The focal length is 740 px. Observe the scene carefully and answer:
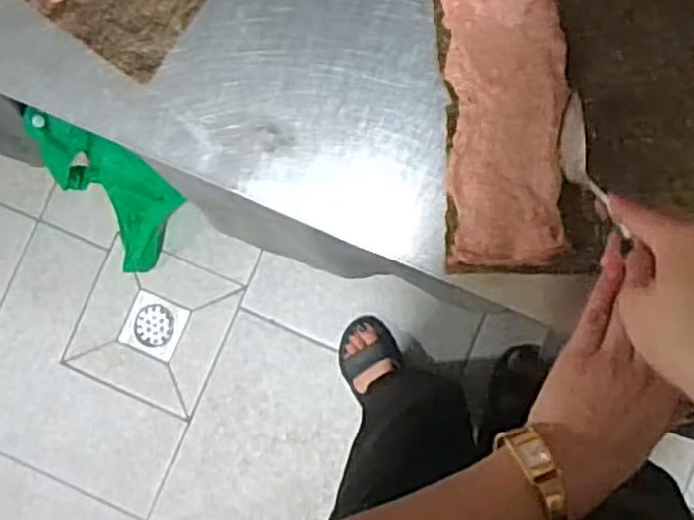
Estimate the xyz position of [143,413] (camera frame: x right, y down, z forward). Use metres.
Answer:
(-0.356, 0.264, 1.317)

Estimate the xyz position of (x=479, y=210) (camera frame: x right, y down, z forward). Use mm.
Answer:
(82, -31, 456)

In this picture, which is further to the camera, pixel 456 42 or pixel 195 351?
pixel 195 351

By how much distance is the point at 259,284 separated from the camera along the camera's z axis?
130.1 cm

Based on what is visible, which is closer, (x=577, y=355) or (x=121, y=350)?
(x=577, y=355)

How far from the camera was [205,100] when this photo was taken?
47.3cm

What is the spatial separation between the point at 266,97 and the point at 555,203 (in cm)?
19.3

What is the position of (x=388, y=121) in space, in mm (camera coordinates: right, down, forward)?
(26, -89, 467)

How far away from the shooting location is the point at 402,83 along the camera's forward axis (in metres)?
0.464

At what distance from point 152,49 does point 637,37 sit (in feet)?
1.019

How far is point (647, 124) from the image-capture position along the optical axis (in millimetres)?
457

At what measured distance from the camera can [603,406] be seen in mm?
431

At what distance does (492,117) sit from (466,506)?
0.730 ft

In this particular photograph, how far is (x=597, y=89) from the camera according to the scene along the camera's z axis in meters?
0.459

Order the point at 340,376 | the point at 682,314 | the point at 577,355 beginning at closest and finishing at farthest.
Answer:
the point at 682,314, the point at 577,355, the point at 340,376

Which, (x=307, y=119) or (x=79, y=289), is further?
(x=79, y=289)

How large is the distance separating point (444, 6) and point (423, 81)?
5.0 cm

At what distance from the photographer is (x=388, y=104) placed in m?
0.466

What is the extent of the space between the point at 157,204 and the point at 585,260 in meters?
0.934

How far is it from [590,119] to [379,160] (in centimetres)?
13.4

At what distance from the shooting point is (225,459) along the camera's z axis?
1.307 meters

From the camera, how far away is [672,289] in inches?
13.79

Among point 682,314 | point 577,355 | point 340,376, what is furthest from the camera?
point 340,376
